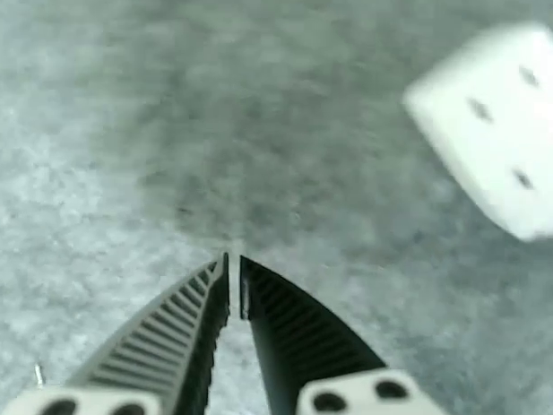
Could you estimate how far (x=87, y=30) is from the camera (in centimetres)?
10.4

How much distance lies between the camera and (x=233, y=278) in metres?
0.133

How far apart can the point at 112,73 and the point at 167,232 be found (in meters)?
0.048

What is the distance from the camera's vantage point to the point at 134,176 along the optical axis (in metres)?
0.119

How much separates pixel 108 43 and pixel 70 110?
0.022 metres

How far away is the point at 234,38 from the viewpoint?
4.17 inches

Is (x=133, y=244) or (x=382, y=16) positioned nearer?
(x=382, y=16)

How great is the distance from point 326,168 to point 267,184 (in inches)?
0.71

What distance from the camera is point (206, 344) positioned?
0.095 metres

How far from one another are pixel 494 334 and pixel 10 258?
0.162 m

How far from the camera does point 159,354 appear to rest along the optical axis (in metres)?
0.085

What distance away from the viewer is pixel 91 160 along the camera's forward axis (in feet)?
0.384

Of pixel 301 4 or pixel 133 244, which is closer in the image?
pixel 301 4

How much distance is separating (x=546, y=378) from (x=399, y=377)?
0.359ft

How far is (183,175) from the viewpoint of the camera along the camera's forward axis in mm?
119

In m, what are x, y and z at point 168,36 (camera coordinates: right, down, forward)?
(-0.028, -0.045, 0.105)

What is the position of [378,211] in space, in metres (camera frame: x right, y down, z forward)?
(0.031, 0.001, 0.124)

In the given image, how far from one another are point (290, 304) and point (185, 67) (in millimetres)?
68

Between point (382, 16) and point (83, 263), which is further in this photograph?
point (83, 263)

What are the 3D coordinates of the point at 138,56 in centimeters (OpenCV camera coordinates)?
(-3.6, -4.0, 10.7)

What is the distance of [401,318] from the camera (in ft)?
0.452
